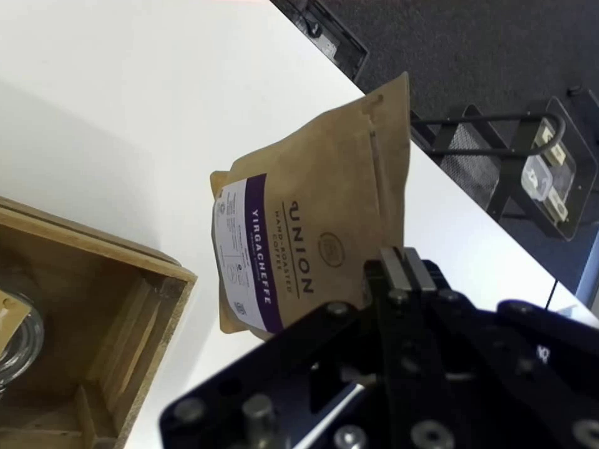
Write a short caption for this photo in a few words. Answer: Brown coffee bag on a white table
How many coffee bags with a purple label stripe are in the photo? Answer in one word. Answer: One
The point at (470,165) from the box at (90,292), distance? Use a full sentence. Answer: distance from the point at (470,165) to the box at (90,292) is roughly 1.405 m
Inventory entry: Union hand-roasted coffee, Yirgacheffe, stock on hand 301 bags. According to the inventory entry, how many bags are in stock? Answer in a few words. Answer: 301 bags
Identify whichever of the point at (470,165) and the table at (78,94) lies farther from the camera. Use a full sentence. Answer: Comparing the table at (78,94) and the point at (470,165), the more distant object is the point at (470,165).
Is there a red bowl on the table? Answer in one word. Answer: No
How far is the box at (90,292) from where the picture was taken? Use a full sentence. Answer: The box at (90,292) lies at roughly 0.553 m from the camera.
